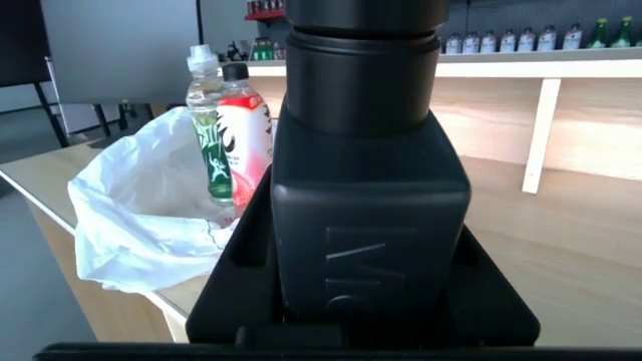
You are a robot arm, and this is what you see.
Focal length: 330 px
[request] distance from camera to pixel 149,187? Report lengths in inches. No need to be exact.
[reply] approx. 19 in
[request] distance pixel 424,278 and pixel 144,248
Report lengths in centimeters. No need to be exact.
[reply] approx. 40 cm
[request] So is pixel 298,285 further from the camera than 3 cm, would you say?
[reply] yes
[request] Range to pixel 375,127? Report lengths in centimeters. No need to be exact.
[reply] approx. 6 cm
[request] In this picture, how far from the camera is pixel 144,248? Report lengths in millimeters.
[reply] approx. 386 mm
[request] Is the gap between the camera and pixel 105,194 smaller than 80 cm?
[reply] yes
